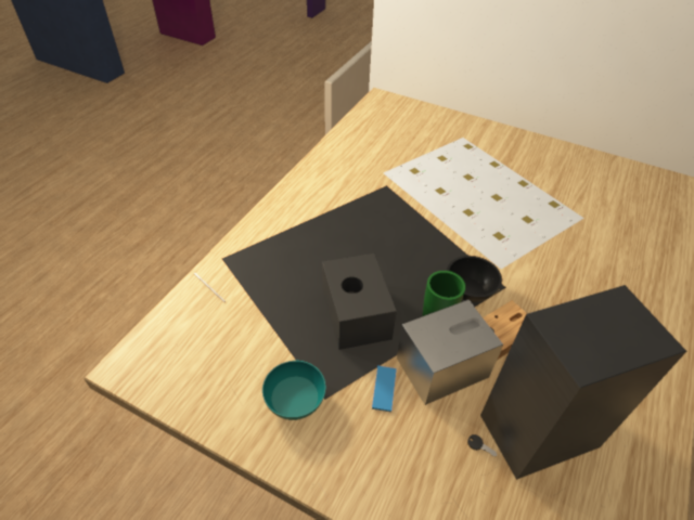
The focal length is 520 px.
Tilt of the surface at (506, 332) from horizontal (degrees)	0
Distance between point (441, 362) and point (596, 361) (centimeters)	18.7
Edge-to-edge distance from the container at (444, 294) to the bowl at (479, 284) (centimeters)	0.5
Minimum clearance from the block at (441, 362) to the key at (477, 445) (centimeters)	5.8
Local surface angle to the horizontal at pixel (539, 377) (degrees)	90
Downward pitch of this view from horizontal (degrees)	47
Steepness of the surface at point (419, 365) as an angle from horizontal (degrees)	90
